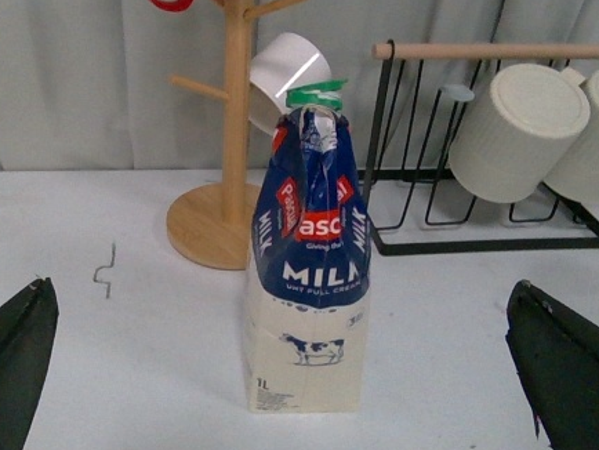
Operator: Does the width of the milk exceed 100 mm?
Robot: no
